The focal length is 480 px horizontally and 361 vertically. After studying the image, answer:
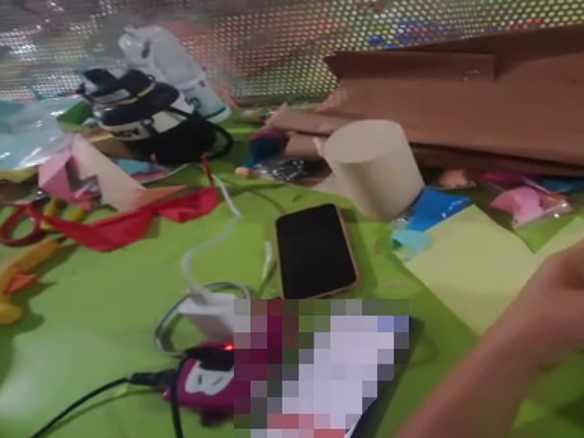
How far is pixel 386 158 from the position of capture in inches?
17.66

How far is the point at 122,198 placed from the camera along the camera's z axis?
0.689m

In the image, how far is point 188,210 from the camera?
65.9 centimetres

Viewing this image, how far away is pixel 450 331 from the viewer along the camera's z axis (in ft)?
1.283

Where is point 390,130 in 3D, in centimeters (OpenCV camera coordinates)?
(9.3, -11.4, 45.3)

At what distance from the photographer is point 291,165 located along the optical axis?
0.639 metres

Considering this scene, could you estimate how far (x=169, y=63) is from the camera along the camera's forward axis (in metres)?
0.737

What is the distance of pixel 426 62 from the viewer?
0.594 metres

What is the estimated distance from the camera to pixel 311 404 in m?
0.396

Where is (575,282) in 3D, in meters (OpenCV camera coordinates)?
(0.174, 0.056, 0.274)

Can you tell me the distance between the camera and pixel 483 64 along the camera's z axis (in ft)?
1.825

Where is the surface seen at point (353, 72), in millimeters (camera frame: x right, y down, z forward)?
(82, -275, 659)

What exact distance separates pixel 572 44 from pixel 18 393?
0.726 meters
